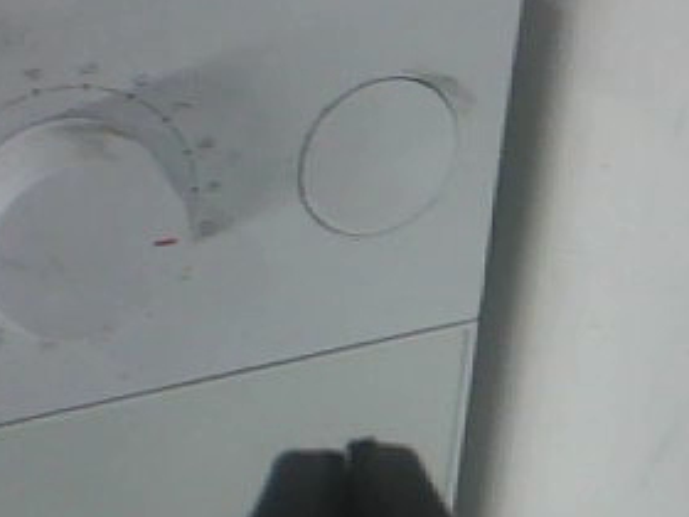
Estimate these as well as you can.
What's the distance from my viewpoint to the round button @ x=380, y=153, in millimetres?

252 millimetres

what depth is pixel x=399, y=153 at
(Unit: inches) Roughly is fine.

10 inches

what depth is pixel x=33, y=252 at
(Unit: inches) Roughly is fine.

8 inches

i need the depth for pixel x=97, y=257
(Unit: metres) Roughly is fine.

0.22 metres

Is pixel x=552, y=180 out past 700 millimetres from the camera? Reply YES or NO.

NO

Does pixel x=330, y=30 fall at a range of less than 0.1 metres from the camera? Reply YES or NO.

NO

